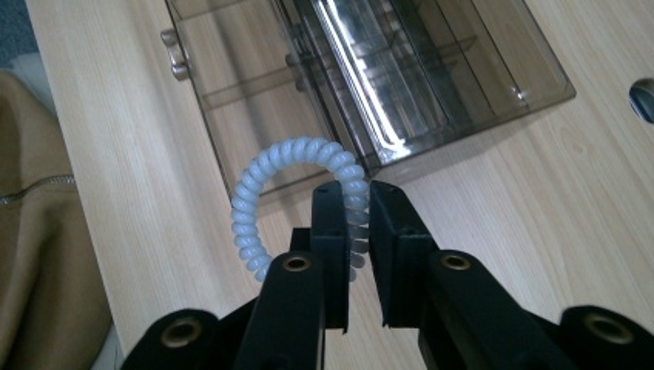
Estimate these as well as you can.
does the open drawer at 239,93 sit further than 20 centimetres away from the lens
Yep.
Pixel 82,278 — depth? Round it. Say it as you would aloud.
Twenty-nine centimetres.
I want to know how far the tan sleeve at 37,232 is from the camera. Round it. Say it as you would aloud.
Twenty-eight centimetres.
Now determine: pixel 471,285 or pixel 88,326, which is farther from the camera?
Pixel 88,326.
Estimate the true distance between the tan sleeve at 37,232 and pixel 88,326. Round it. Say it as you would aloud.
Nine centimetres.
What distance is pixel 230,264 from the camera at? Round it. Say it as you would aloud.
Twenty-six centimetres.
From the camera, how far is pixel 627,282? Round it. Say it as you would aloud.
Twenty-eight centimetres.
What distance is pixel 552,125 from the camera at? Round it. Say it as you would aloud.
Thirty-one centimetres.
